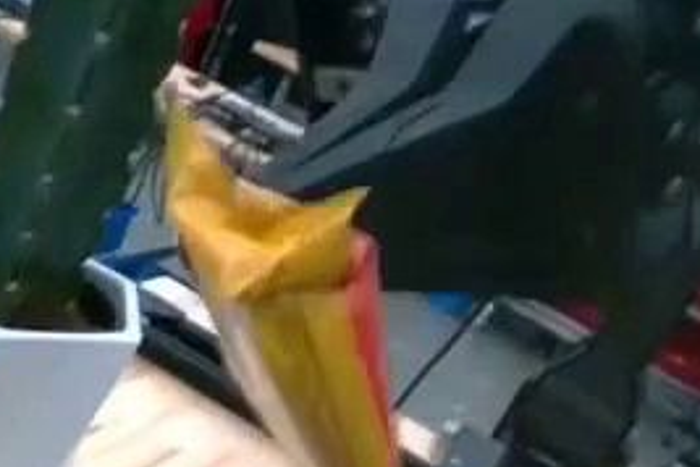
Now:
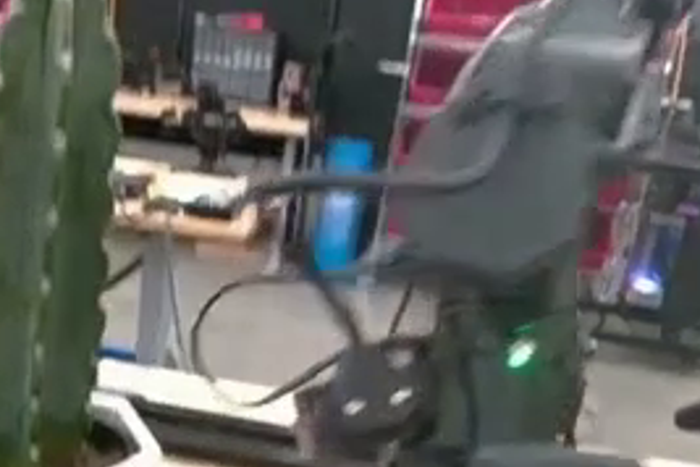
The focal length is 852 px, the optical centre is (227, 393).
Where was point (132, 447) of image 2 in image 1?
[118, 326]
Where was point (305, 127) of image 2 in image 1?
hidden
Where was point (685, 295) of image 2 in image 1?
out of view
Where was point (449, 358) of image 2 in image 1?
moved
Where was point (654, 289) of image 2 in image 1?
out of view
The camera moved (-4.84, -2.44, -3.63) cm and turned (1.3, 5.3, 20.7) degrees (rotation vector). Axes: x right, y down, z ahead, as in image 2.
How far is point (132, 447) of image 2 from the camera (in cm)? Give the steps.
In image 1: (118, 326)
Lens distortion: small
With the camera's turn undone = (118, 326) rotated by (-1.3, -5.3, -20.7) degrees = (25, 402)
Parallax in x = 25 - 132 = -107 px
Pixels from centre = 25 - 227 = -202 px
Depth = (focal length * move right - pixels from centre * move ahead) / parallax = (852 * (-4.84) - (-202) * (-3.63)) / (-107) = (-4123.68 - 733.26) / (-107) = -4856.94 / (-107) = 45.4 cm
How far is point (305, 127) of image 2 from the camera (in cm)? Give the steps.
In image 1: hidden, so can't triangulate
Depth by eye ≈ 426.2 cm
